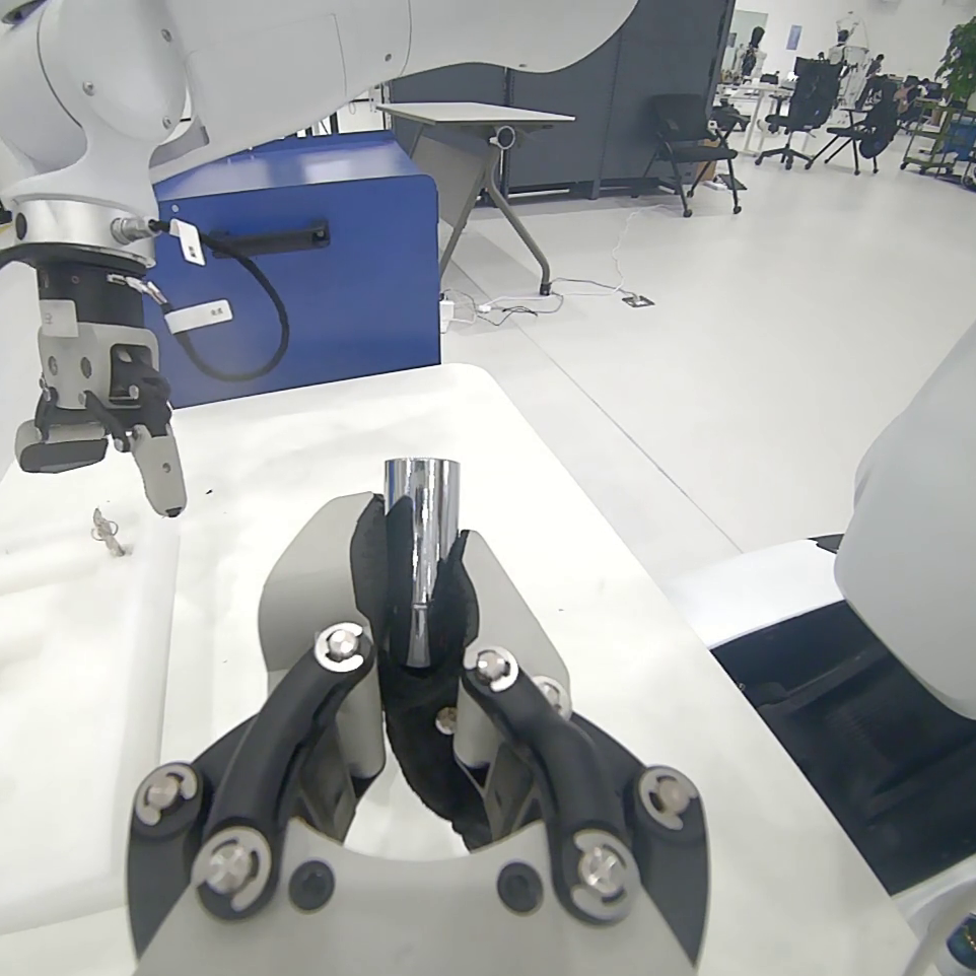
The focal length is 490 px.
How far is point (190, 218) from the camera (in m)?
0.549
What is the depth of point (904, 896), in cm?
41.6
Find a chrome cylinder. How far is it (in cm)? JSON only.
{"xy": [421, 489], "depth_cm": 12.2}
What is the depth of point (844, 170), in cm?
484.0
